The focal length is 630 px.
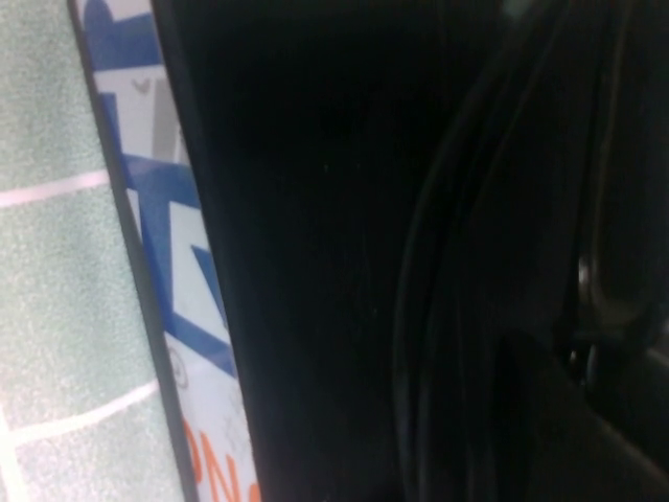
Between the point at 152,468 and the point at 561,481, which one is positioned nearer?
the point at 561,481

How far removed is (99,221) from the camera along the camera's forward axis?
0.125m

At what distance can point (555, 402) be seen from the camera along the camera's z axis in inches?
3.45

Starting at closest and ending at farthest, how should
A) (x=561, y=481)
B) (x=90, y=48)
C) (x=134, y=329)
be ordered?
(x=561, y=481), (x=90, y=48), (x=134, y=329)

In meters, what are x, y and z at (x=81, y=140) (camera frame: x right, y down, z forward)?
(-0.046, -0.022, 0.120)

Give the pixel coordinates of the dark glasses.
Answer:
(460, 272)

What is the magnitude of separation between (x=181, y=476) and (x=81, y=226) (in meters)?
0.063

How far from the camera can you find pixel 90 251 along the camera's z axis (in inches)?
4.91

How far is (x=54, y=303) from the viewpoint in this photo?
122 mm

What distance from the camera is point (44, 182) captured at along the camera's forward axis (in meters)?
0.118

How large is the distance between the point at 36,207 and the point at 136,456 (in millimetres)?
58

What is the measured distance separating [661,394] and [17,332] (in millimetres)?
112

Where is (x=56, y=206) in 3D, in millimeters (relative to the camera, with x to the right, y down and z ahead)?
(-51, -10, 119)

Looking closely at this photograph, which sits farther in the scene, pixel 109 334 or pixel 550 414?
pixel 109 334

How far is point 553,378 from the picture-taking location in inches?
3.73

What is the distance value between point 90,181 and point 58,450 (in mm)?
55

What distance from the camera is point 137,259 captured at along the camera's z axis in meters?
0.129

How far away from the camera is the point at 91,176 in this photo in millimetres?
122
